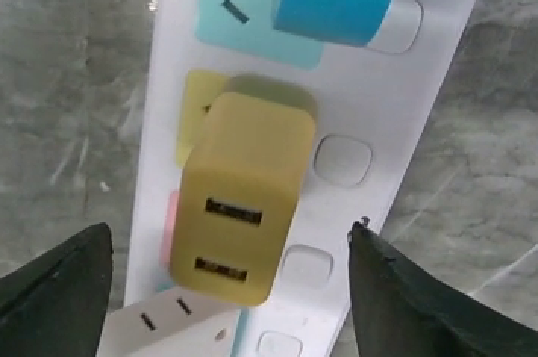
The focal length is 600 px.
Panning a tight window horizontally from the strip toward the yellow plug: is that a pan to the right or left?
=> Left.
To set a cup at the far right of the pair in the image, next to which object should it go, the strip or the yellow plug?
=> The strip.
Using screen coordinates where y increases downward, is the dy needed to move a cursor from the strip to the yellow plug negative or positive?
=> Positive.
